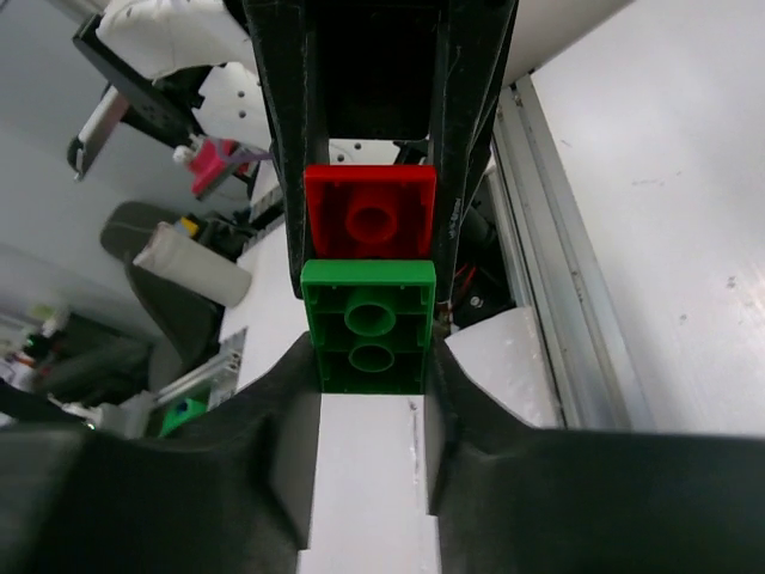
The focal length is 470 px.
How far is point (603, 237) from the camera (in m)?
0.431
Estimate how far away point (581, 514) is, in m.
0.035
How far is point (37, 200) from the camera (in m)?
2.354
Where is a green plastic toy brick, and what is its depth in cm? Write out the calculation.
Location: (367, 307)
Edge pixels: (310, 327), (430, 327)
Size in the image = 430 - 310 = 120 px
Actual size ~ 3.3 cm
Depth = focal length * actual size / size in the image = 470 * 3.3 / 120 = 12.9 cm
